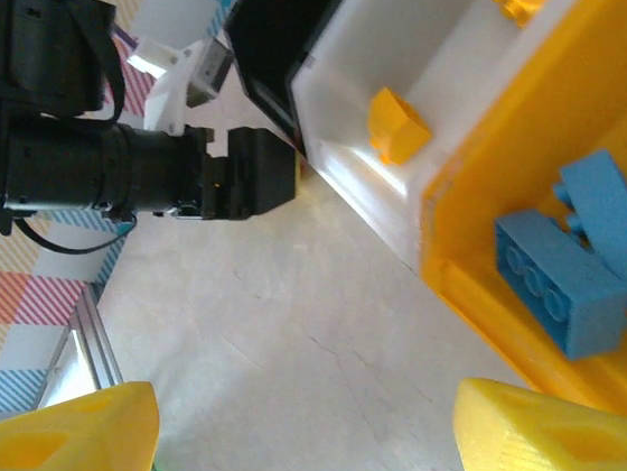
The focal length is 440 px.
Quick one: depth of the spot at pixel (x=373, y=234), in inches? Leave out the unit.
11.8
Quick one: depth of the spot at pixel (x=90, y=439), in inches? Leave out the unit.
2.6
Quick one: depth of the spot at pixel (x=459, y=375), in inches? Leave out the unit.
9.5
Quick one: depth of the spot at pixel (x=82, y=172), in inches? Leave out the unit.
9.9
Quick one: depth of the spot at pixel (x=448, y=460), in inches? Leave out the unit.
9.3
Quick one: depth of the spot at pixel (x=479, y=82), in inches? Leave out the unit.
10.6
distance camera the spot at pixel (x=353, y=341)
Give it in inches. Leave out the unit.
11.6
